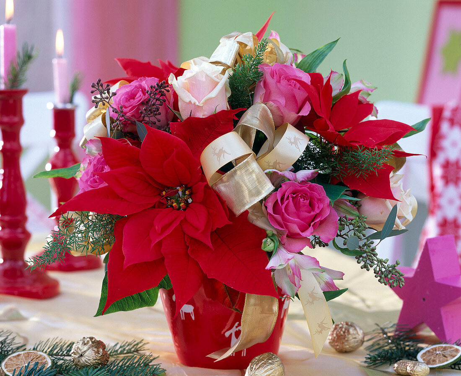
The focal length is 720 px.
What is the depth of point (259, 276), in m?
0.662
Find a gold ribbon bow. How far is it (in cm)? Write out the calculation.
Pixel: (248, 198)
Opposite edges: (246, 111), (316, 355)
Size in pixels = √((316 − 246)² + (355 − 111)²) = 254 px
True size ≈ 24.3 cm
Depth = focal length × true size ÷ size in pixels = 720 × 24.3 ÷ 254 = 68.9 cm
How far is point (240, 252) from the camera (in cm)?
67.4
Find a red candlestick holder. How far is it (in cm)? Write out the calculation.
Pixel: (67, 184)
Opposite edges: (60, 105), (75, 270)
Size in pixels = √((75 − 60)² + (270 − 105)²) = 166 px
True size ≈ 24.7 cm
Depth = focal length × true size ÷ size in pixels = 720 × 24.7 ÷ 166 = 107.1 cm
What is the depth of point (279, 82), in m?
0.707
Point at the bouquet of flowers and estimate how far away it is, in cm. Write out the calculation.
Pixel: (235, 180)
Opposite edges: (53, 213), (407, 155)
Size in pixels = √((407 − 53)² + (213 − 155)²) = 359 px
True size ≈ 34.8 cm
Depth = focal length × true size ÷ size in pixels = 720 × 34.8 ÷ 359 = 69.8 cm
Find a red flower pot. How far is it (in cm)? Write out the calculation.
Pixel: (214, 331)
Opposite edges: (168, 323), (280, 343)
Size in pixels = √((280 − 168)² + (343 − 323)²) = 114 px
True size ≈ 12.0 cm
Depth = focal length × true size ÷ size in pixels = 720 × 12.0 ÷ 114 = 75.8 cm
